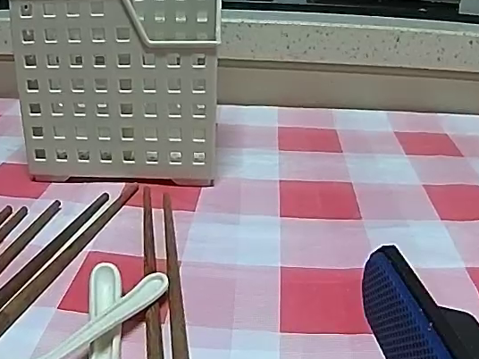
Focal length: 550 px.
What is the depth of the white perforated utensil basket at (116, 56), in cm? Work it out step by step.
Physical size ≈ 14.1 cm
Opposite edges: (17, 77), (216, 77)
Apparent size = 216 - 17 = 199 px
Distance from the camera = focal length · physical size / apparent size = 550 · 14.1 / 199 = 39.0 cm
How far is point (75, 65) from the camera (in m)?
0.381
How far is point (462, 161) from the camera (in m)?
0.428
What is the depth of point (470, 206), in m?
0.351
